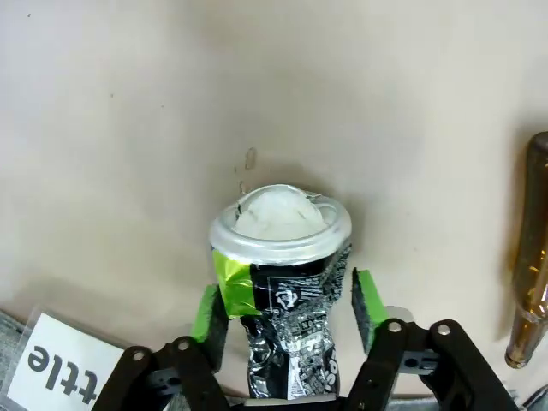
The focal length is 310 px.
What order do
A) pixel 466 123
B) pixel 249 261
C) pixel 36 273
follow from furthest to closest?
1. pixel 36 273
2. pixel 466 123
3. pixel 249 261

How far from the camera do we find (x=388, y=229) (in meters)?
0.16

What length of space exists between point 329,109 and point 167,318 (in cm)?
15.2

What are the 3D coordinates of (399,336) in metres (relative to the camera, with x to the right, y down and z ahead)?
(0.043, 0.043, 0.094)

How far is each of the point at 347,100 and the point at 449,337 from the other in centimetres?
10.4

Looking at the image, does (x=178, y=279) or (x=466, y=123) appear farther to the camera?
(x=178, y=279)

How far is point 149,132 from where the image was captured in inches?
5.17

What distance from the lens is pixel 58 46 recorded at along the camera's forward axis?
0.11 m

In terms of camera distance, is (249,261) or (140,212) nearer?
(249,261)

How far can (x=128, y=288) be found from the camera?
0.551ft

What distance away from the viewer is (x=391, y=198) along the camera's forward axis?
0.493ft

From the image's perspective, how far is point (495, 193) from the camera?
151 millimetres

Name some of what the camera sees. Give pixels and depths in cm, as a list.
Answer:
- can [282, 258]: 10.3 cm

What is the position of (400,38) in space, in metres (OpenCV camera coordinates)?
(0.056, -0.077, 0.117)

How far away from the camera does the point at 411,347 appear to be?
0.09 m

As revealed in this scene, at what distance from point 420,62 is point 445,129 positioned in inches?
1.42

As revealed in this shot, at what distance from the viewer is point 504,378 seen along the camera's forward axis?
0.838 ft
